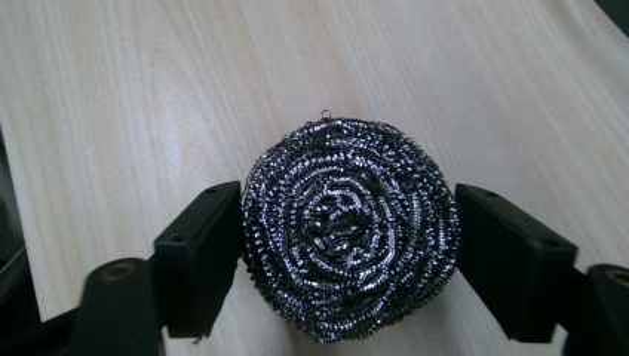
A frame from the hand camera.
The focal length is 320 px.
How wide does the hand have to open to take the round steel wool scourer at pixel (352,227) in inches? 2.1 inches
